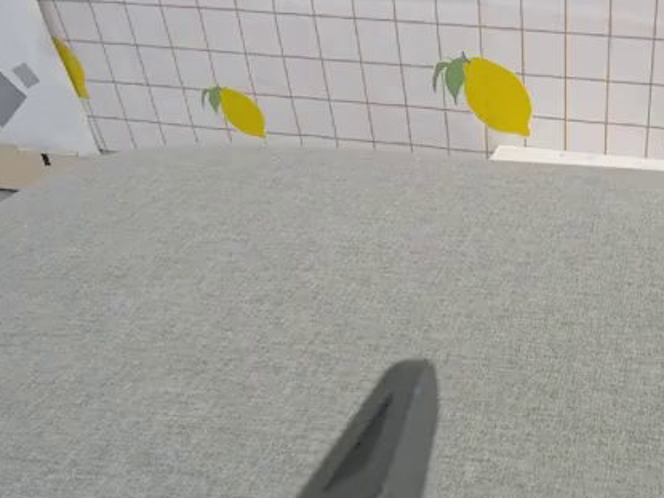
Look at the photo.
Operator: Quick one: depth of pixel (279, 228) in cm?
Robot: 38.2
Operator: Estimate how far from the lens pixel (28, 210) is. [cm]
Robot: 45.1
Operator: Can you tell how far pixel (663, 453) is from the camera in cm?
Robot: 21.6
